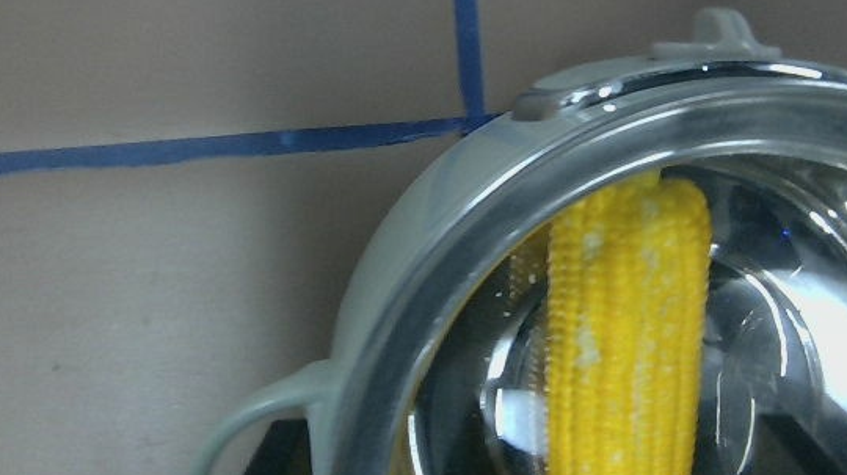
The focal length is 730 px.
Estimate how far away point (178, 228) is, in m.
0.276
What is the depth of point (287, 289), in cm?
27.8
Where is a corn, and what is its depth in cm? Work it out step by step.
Position in the image: (631, 245)
Edges: (546, 358), (698, 362)
Size in pixels = √((698 - 546)² + (362 - 358)²) = 152 px
Actual size ≈ 4.8 cm
Depth = focal length × actual size / size in pixels = 730 × 4.8 / 152 = 23.1 cm
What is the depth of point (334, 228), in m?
0.280
